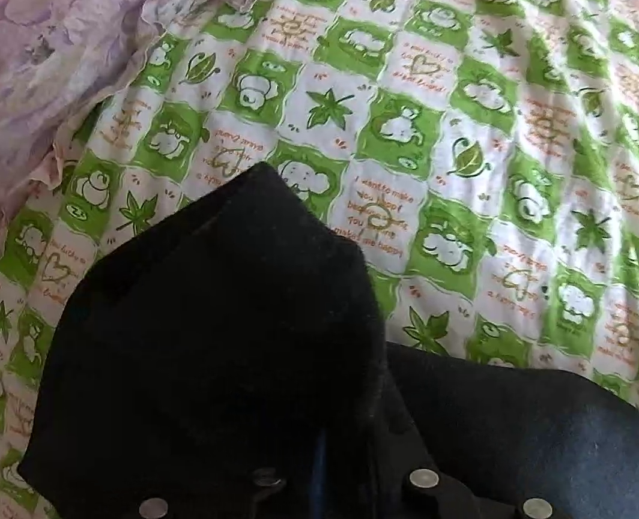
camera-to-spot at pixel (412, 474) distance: 7.0 centimetres
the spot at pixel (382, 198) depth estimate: 17.8 centimetres
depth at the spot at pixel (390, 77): 18.6 centimetres
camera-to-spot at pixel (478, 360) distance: 16.1 centimetres
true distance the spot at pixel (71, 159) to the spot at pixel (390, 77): 18.9 centimetres
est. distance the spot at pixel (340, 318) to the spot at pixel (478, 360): 9.0 centimetres
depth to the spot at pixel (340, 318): 11.3 centimetres
